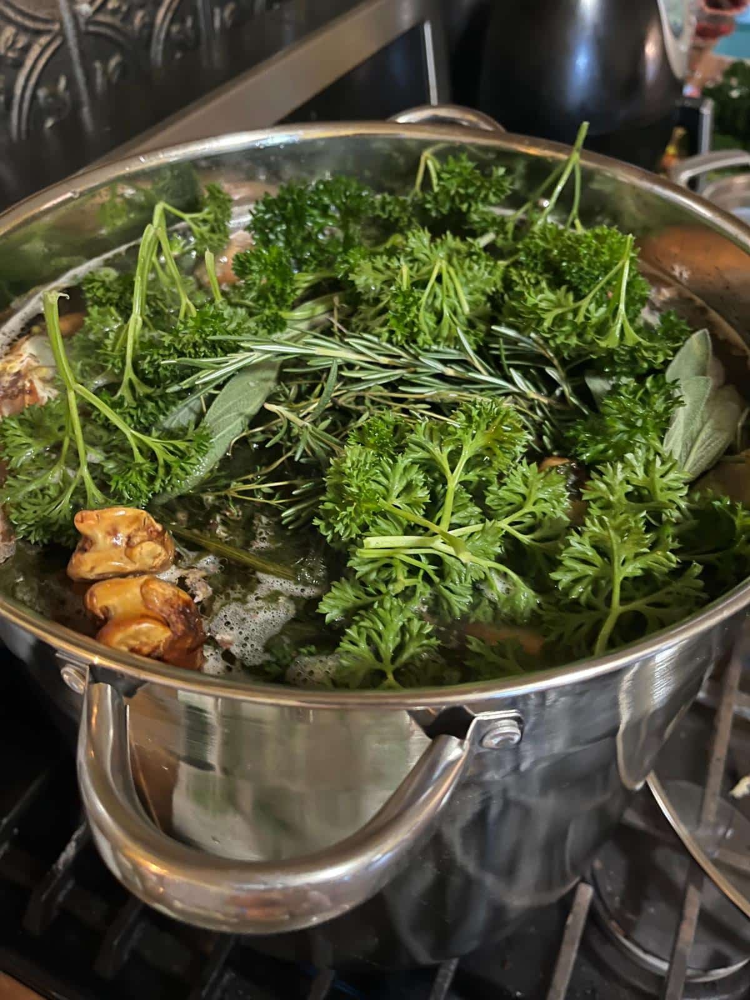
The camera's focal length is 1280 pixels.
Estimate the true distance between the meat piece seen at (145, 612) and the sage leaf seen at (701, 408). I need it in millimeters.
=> 239 mm.
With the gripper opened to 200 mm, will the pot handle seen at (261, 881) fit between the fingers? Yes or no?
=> Yes.
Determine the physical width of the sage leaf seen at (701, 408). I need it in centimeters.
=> 2.8 cm.
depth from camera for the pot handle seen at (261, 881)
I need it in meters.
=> 0.363 m.
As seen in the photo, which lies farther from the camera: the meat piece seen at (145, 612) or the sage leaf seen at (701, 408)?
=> The sage leaf.
